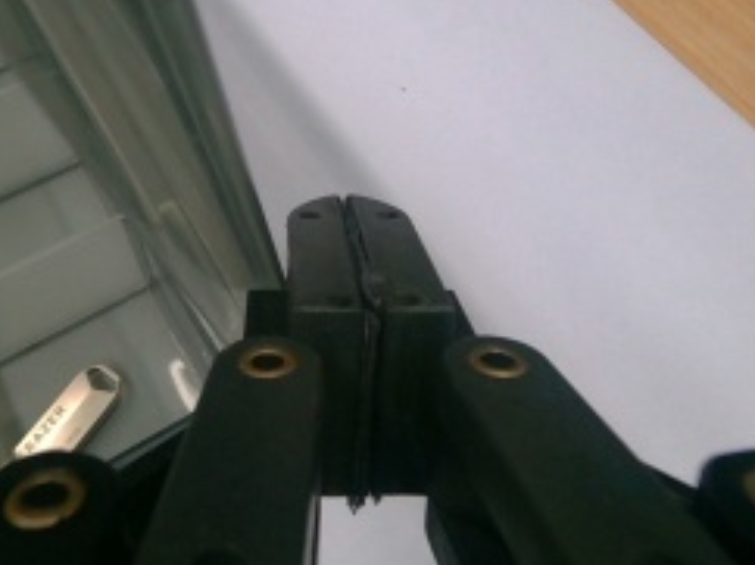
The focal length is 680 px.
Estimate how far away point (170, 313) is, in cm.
18.7
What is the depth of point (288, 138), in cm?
22.0
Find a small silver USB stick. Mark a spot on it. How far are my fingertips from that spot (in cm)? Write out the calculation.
Where the fingertips would meet: at (339, 248), depth ≈ 11.2 cm
Small silver USB stick: at (67, 407), depth ≈ 16.8 cm
Forward = object depth − fingertip depth = 16.8 − 11.2 = 5.6 cm
Right of the fingertips ≈ -6.3 cm
Down from the fingertips ≈ 4.3 cm
Total distance = √(forward² + right² + down²) = √(5.6² + (-6.3)² + 4.3²) = 9.5 cm
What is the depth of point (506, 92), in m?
0.233
